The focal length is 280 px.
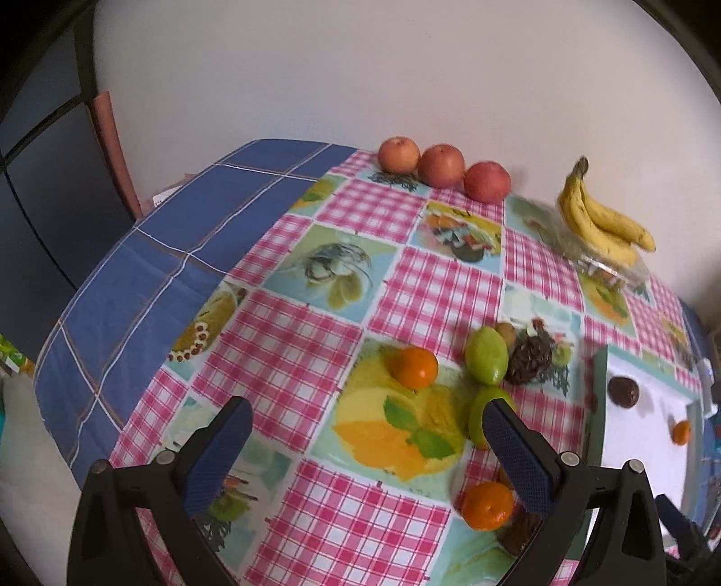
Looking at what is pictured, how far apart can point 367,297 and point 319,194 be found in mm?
189

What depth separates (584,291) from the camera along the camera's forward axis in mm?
277

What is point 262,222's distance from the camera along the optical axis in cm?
32.4

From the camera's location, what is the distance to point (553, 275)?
289mm

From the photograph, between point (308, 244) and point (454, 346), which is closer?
point (454, 346)

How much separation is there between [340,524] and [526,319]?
0.841ft

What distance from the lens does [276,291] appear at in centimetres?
26.2

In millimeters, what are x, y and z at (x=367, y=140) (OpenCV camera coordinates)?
(4, -337, 450)

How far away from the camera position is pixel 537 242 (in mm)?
334

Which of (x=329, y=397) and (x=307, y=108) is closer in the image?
(x=329, y=397)

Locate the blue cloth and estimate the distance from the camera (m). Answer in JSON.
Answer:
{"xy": [180, 253], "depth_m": 0.293}

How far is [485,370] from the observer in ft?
0.65

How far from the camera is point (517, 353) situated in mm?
214

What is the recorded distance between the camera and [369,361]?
227mm

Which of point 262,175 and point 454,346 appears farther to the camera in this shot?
point 262,175

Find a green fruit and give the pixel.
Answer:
(477,421)

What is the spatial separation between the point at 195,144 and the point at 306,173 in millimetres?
510

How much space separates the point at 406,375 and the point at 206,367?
0.17m

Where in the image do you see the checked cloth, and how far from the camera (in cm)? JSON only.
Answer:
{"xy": [289, 356], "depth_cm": 22.5}

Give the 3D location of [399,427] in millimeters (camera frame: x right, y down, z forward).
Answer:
(26, 83, 197)
